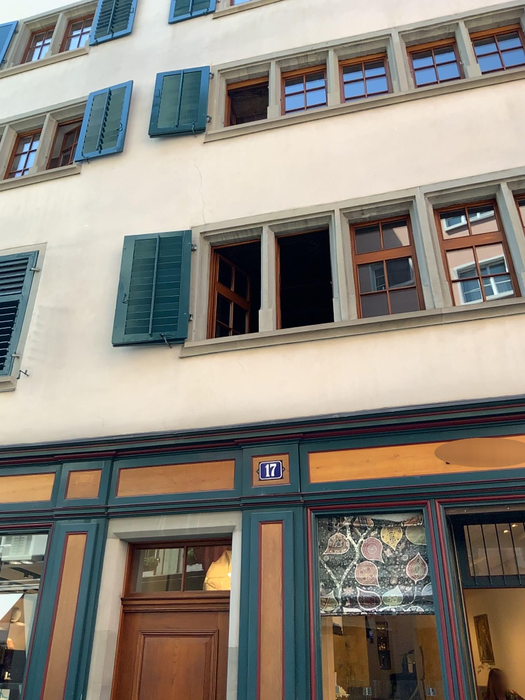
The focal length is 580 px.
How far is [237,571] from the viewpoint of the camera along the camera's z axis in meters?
4.57

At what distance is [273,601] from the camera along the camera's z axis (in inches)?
171

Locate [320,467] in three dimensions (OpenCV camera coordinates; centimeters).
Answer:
(46, 97, 473)

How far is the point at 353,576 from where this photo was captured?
14.5 ft

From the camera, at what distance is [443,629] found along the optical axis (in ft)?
13.1

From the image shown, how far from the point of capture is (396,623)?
167 inches

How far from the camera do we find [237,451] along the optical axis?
4.93m

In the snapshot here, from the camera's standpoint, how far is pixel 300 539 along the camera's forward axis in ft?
14.9

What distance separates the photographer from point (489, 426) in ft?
14.6

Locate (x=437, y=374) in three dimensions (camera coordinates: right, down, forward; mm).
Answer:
(1429, 217, 4805)

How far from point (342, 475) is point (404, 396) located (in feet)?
2.77

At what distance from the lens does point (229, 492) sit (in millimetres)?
4852

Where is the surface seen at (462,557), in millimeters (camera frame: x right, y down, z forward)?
(1425, 1505, 4199)

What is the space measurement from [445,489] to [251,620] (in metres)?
1.75
